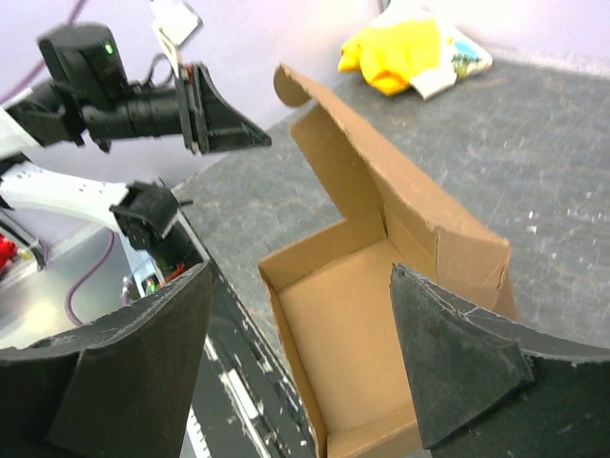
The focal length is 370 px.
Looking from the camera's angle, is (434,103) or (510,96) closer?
(510,96)

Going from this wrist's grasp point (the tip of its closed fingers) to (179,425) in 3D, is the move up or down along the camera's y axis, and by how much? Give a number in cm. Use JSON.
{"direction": "down", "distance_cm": 4.1}

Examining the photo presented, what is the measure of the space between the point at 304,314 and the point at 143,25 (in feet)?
2.077

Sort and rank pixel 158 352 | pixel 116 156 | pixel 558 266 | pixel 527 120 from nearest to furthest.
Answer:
pixel 158 352, pixel 558 266, pixel 527 120, pixel 116 156

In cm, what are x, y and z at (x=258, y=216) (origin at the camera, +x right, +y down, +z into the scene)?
(-8.2, -2.5, 66.1)

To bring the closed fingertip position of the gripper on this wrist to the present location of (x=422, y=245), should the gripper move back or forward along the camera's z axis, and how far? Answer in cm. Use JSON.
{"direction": "forward", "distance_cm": 27.9}

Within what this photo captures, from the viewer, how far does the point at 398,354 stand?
1.358 feet

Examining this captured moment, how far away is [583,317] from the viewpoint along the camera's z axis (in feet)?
1.242

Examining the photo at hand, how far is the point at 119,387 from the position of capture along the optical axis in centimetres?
7.4

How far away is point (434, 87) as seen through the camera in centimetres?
73.0

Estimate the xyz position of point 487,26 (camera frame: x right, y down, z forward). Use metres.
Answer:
(0.377, -0.420, 0.759)

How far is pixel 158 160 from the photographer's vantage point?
85.7cm

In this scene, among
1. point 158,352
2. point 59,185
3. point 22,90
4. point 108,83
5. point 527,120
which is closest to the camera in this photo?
point 158,352

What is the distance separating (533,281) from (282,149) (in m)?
0.534

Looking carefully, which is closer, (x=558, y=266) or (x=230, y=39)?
(x=558, y=266)

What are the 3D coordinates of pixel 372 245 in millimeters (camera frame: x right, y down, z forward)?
(96, 22, 531)

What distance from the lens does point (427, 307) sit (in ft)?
0.347

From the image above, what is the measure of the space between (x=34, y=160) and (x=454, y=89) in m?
0.845

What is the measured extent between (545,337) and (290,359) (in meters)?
0.357

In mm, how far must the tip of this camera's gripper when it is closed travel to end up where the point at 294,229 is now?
458

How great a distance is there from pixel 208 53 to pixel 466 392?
0.864 meters

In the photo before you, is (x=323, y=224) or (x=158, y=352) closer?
(x=158, y=352)

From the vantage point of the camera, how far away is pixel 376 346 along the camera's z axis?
428 millimetres

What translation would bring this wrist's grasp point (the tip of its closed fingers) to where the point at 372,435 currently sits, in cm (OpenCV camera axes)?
(6.0, 16.1, 17.2)

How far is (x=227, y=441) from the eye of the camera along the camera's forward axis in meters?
0.404

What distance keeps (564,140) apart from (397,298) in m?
0.568

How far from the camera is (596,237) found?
43.3 cm
